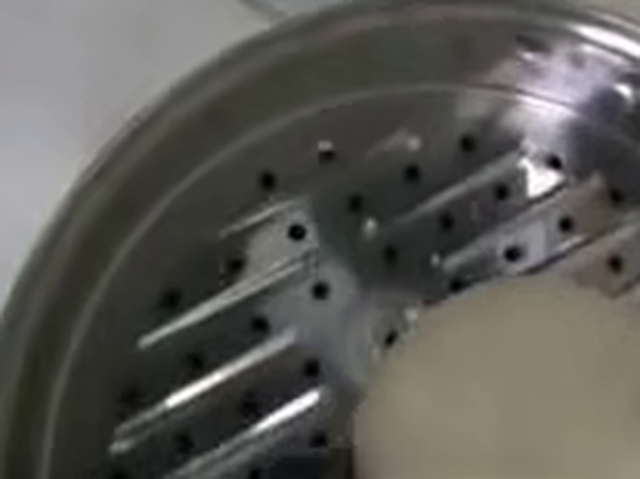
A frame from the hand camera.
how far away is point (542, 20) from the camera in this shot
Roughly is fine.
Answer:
Maybe 320 millimetres.
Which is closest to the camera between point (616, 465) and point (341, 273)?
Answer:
Should be point (616, 465).
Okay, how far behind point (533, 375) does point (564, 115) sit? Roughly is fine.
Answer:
By about 151 millimetres.
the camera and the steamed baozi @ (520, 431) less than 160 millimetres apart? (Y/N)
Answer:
N
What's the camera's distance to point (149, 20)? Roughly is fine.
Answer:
548 millimetres from the camera.
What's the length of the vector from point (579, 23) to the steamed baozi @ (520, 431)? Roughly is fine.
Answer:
The distance is about 152 millimetres.
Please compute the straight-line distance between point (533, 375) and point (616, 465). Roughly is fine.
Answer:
27 millimetres or so.
